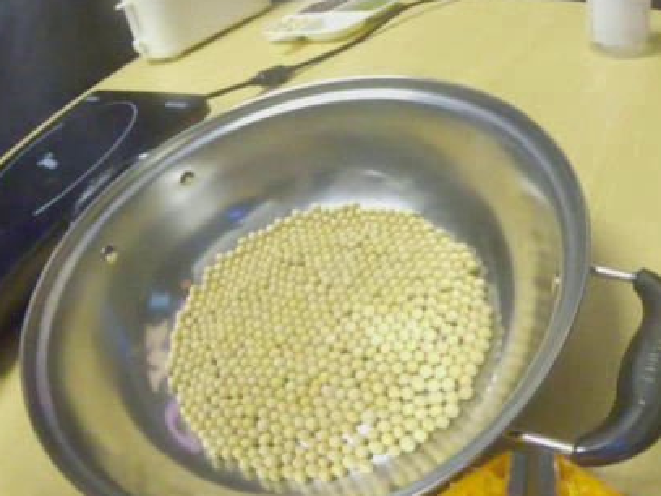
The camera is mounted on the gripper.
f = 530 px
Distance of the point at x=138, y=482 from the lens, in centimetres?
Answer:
18.1 centimetres.
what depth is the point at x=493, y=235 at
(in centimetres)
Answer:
It's roughly 23.4 centimetres from the lens.
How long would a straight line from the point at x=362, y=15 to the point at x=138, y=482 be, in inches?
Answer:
23.1 inches or so.
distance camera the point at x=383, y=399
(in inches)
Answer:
Depth: 8.3 inches.
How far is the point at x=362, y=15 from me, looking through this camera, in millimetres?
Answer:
The point at x=362, y=15 sits about 580 millimetres away.
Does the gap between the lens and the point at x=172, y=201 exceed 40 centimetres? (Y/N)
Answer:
N
